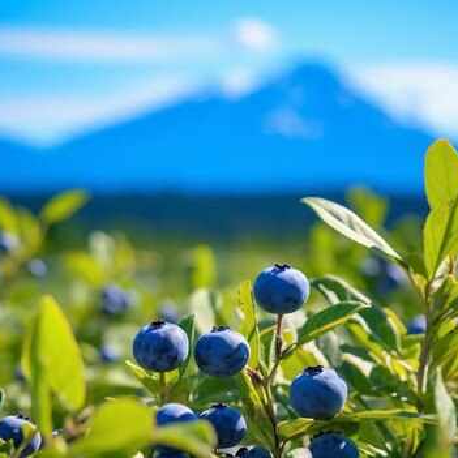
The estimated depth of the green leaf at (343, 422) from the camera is 30 cm.
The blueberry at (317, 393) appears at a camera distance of 29 cm.
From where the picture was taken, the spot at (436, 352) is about 32 cm away.
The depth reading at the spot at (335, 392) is 29 cm.
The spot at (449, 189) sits 31 cm from the camera.
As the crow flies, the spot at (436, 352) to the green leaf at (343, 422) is 3 cm.
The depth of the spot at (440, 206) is 31 cm.
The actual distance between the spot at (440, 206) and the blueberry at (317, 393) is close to 6 cm.
